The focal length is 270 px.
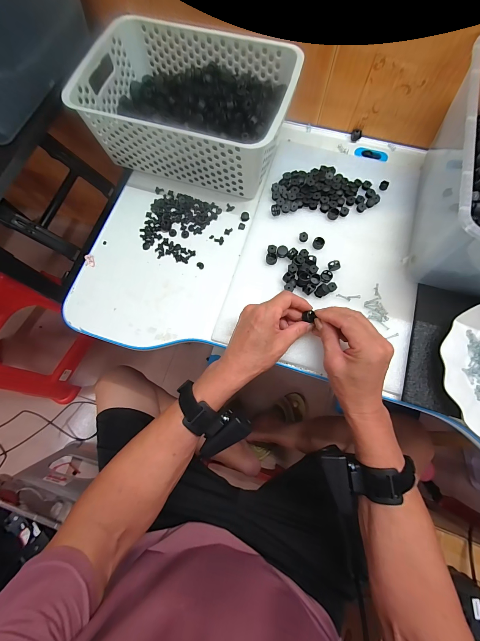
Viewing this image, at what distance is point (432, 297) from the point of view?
15.01 inches

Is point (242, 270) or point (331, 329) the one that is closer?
point (331, 329)

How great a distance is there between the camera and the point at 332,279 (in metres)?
0.40

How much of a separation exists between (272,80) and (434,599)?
0.70 metres

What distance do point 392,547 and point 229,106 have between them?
0.58m

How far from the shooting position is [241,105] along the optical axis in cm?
38.4

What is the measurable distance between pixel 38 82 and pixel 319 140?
44.9 cm

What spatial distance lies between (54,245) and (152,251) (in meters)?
0.26

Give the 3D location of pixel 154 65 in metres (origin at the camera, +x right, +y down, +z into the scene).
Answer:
(-0.152, -0.452, 0.472)

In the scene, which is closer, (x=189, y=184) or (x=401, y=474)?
(x=401, y=474)

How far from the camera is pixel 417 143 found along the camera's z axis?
0.47 meters

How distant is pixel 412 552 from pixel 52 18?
79.2 cm

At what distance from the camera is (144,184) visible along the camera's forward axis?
46.8 centimetres

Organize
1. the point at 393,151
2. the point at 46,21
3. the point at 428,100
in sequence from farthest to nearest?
the point at 393,151
the point at 428,100
the point at 46,21

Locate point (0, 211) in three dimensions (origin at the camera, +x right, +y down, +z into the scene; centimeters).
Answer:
(-41.5, -18.9, 46.2)

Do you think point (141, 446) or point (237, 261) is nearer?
point (141, 446)

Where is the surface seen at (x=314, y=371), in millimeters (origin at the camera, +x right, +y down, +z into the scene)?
(103, 71, 371)

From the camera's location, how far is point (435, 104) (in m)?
0.41

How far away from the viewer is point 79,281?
423 millimetres

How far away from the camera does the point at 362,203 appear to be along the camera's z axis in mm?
425

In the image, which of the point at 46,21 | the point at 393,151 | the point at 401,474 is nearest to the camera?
the point at 401,474

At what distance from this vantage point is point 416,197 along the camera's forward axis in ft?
1.41

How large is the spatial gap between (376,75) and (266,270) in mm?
336
